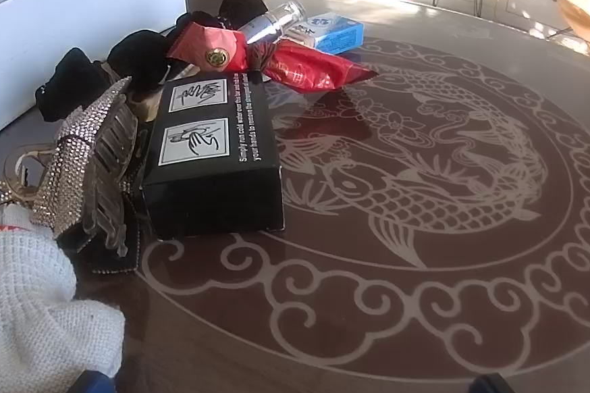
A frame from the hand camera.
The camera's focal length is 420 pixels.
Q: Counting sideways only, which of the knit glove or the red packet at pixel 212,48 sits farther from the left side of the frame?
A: the red packet
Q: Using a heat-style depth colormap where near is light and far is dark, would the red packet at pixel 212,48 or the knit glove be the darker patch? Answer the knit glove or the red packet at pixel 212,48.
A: the red packet
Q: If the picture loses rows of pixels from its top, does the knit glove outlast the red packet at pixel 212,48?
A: yes
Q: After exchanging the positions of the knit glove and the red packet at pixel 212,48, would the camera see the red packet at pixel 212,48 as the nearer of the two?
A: yes
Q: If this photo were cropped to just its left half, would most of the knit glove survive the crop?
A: yes
